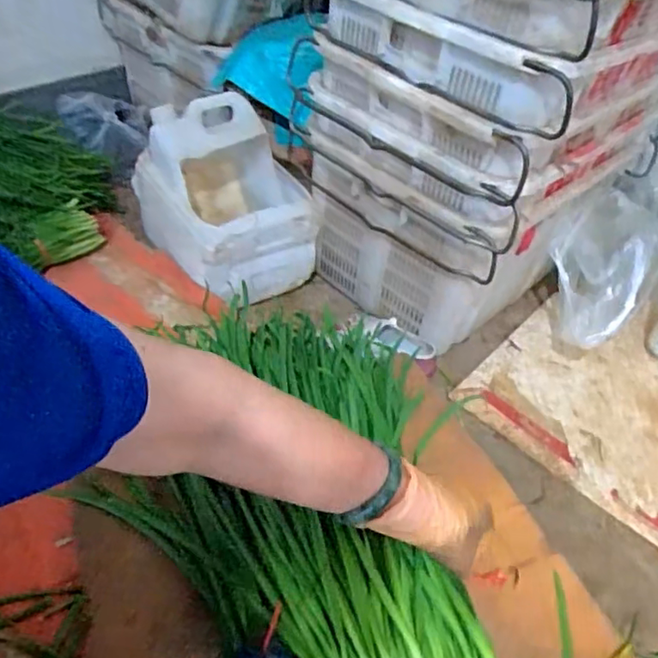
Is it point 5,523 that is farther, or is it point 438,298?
point 438,298

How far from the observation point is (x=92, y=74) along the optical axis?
149.0 cm

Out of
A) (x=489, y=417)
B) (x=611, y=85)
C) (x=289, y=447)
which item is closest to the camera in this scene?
(x=289, y=447)

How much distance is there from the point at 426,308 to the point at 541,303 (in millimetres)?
412

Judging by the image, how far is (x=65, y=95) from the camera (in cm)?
144.2

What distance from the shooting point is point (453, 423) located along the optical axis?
2.145 ft

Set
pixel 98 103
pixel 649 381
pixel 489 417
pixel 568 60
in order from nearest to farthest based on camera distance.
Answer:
pixel 568 60 < pixel 489 417 < pixel 649 381 < pixel 98 103

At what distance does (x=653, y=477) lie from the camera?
1065 mm

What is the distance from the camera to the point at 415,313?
3.762 ft

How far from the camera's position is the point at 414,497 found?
0.423m

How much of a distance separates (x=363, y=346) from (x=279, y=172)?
25.11 inches

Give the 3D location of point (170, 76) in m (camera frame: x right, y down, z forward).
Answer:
(-0.381, -0.608, 1.416)

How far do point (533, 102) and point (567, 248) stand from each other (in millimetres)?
416

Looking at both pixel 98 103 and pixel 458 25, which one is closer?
pixel 458 25

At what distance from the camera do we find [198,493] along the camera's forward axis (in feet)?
1.706

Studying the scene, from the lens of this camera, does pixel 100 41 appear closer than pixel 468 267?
No

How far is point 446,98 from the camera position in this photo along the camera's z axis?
872 millimetres

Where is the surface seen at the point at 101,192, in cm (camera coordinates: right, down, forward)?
(-48.7, -29.2, 126.3)

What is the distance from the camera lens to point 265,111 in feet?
4.134

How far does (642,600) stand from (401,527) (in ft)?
2.190

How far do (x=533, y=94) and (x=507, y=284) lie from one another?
0.406 m

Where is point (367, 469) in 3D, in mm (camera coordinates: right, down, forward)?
(26, 96, 402)

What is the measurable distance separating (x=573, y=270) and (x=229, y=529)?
939mm
